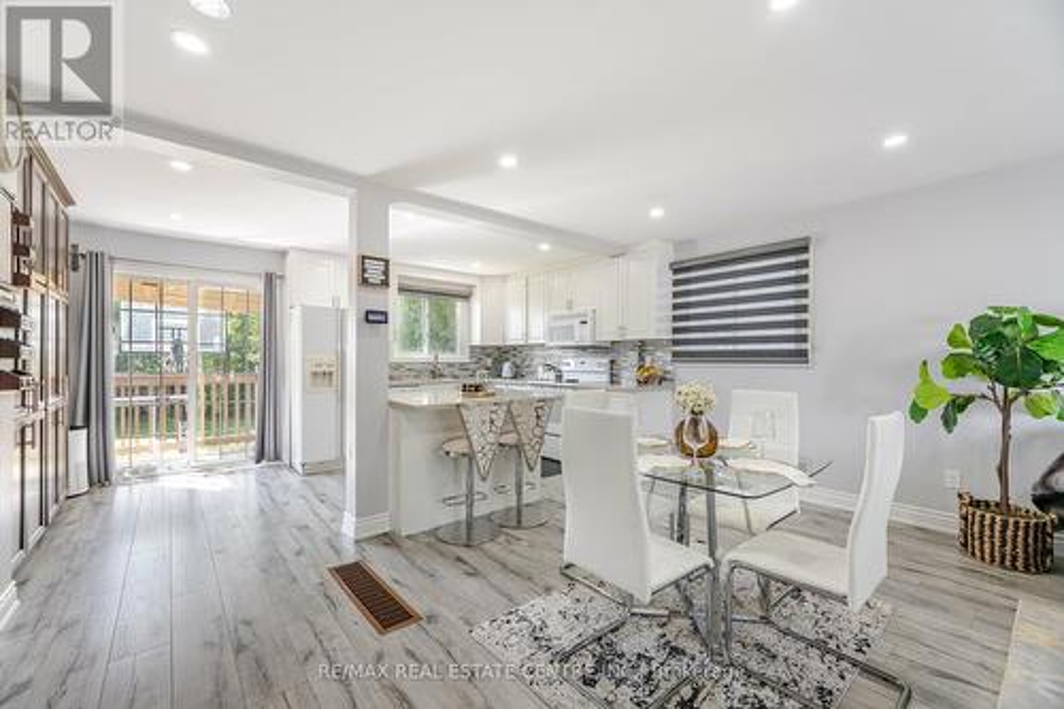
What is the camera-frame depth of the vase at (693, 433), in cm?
235.5
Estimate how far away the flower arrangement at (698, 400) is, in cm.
233.2
